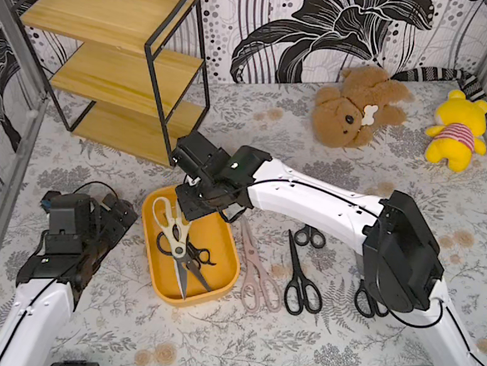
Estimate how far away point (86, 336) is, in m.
0.84
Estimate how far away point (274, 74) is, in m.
1.25
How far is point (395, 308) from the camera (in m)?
0.57
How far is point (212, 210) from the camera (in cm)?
81.2
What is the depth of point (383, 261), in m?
0.52
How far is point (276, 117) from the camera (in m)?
1.17
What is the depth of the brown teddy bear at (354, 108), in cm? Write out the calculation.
Real size ~ 22.7 cm
Edges: (313, 133), (396, 82)
Size in pixels = sqrt((396 - 313)**2 + (133 - 82)**2) = 97 px
Focal length ~ 460 px
Depth = focal length * real size / size in pixels = 460 * 22.7 / 97 = 107.6 cm
